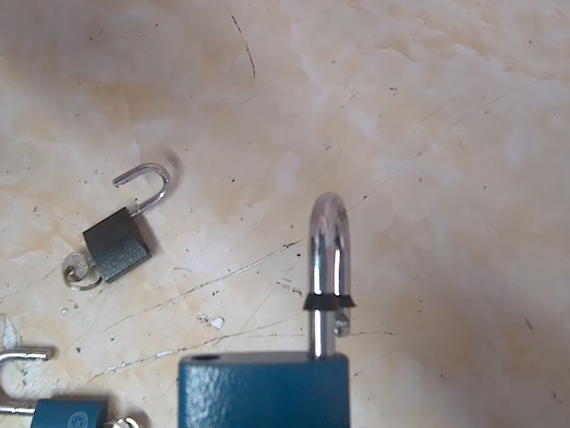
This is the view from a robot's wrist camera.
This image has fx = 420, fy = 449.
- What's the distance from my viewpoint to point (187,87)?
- 27.3cm
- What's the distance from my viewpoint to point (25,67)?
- 27.5cm
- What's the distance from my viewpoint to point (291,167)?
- 26.0cm
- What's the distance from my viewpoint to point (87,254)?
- 23.9cm
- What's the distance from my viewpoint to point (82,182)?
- 25.5cm
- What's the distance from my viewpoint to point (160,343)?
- 23.1cm
